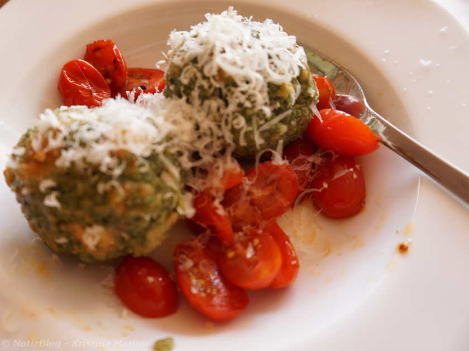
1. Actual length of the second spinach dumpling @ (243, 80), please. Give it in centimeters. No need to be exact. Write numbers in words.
Six centimetres.
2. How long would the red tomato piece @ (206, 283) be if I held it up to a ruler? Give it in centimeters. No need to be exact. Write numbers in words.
Three centimetres.
